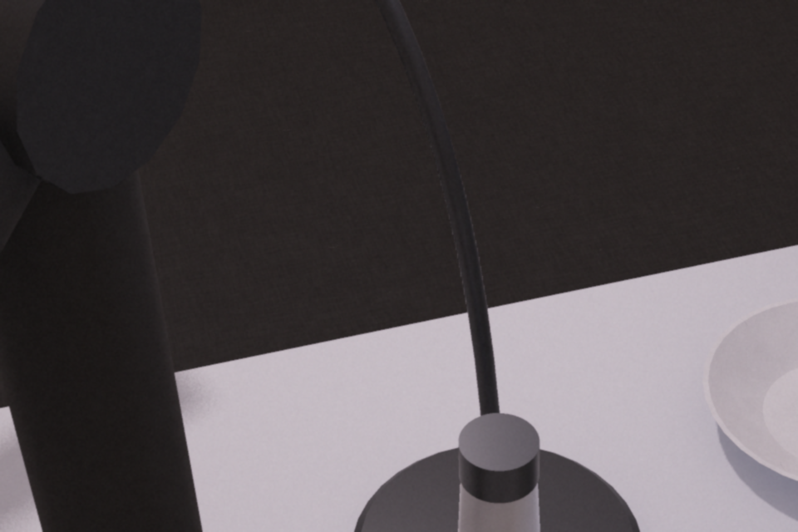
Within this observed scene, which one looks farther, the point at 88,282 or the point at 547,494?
the point at 547,494

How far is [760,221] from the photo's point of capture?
7.149 ft

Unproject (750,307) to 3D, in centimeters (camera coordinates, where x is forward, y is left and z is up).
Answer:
(104.2, -21.1, -2.5)

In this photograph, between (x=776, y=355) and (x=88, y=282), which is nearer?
(x=88, y=282)

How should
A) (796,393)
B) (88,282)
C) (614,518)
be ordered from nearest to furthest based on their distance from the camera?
(88,282)
(614,518)
(796,393)

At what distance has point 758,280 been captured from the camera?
3.482ft

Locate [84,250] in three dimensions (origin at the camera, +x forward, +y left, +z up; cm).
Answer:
(46.0, 8.3, 0.4)

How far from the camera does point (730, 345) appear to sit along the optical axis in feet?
3.230

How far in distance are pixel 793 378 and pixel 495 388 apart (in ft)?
0.808

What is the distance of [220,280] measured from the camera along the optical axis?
2.127m

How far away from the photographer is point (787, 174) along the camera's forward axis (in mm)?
2253

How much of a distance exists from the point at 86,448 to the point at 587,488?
45.1cm

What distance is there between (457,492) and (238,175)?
1428 millimetres

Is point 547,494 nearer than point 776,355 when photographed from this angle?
Yes

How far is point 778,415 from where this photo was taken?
0.964 meters

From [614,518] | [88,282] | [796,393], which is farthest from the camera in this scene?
[796,393]

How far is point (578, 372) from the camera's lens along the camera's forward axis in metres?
1.003

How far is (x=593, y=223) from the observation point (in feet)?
7.181

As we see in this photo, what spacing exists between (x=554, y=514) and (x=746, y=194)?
1.396 m

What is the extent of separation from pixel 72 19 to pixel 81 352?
0.363 ft

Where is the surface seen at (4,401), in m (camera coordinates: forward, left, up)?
(1.973, 0.448, -0.154)

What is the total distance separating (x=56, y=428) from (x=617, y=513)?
1.492ft

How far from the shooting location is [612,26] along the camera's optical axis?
2552 millimetres
